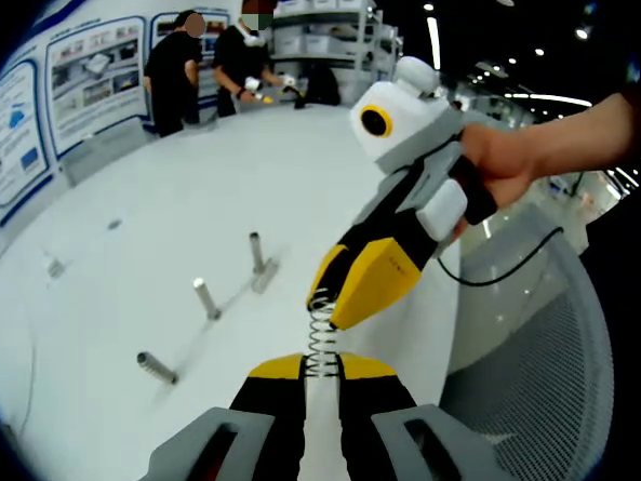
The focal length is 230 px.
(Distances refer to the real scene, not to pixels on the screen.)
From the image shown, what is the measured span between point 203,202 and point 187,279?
0.19m

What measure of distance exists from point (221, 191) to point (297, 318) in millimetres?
316

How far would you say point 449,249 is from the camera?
13.36 inches

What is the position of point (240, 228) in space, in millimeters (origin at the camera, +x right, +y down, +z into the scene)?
(-123, -19, 339)

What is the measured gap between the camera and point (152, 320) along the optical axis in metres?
0.20

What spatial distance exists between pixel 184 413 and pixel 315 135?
2.761 ft

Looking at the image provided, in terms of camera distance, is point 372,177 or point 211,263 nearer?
point 211,263

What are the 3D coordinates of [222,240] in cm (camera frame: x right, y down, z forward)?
(-14.5, -0.1, 31.7)

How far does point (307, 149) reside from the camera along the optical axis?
639mm

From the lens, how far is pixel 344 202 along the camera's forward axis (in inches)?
16.48

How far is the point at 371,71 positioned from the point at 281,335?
2918 mm

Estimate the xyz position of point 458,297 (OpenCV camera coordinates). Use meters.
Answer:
(0.192, 0.077, 0.269)

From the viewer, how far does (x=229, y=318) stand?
224mm

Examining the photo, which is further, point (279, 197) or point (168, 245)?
point (279, 197)

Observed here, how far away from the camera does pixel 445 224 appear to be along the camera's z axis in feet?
0.35

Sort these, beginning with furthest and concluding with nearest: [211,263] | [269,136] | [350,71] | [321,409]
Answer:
[350,71] > [269,136] > [211,263] > [321,409]

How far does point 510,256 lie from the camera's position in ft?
0.79

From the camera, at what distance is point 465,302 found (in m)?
0.27

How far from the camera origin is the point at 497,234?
0.28 metres

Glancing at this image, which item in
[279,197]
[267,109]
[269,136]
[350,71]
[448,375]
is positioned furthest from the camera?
[350,71]

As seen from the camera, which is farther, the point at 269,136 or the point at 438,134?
the point at 269,136

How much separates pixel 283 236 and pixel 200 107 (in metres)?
2.40

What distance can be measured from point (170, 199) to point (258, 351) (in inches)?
14.78
